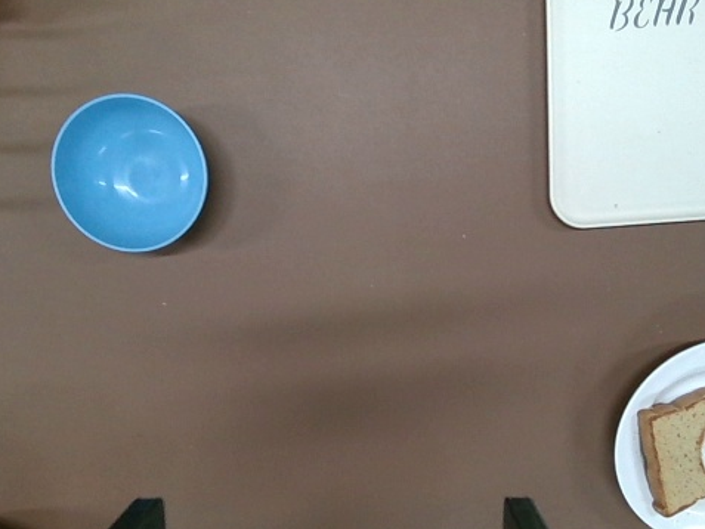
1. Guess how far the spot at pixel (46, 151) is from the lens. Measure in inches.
21.8in
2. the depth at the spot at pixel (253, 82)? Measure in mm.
539mm
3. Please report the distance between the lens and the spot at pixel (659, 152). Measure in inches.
21.0in
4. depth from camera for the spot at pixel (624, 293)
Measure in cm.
55.2cm
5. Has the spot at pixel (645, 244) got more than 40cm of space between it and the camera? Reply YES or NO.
YES
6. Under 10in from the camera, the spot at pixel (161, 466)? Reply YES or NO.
NO
